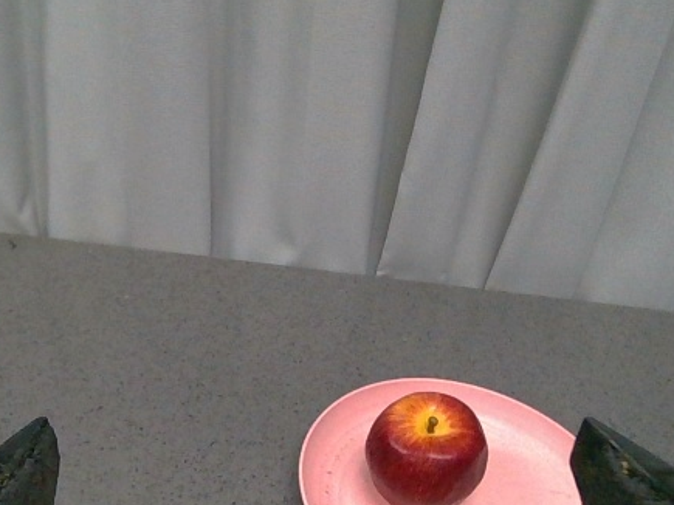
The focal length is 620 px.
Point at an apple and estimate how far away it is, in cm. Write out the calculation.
Location: (426, 440)
Edges: (383, 496), (469, 409)
Apparent span = sqrt((469 - 383)^2 + (496 - 409)^2) = 122 px
Physical span: about 8.3 cm
Distance = focal length * physical span / apparent span = 620 * 8.3 / 122 = 42.2 cm
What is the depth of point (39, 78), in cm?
68.7
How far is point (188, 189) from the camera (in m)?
0.715
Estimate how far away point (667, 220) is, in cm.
64.6
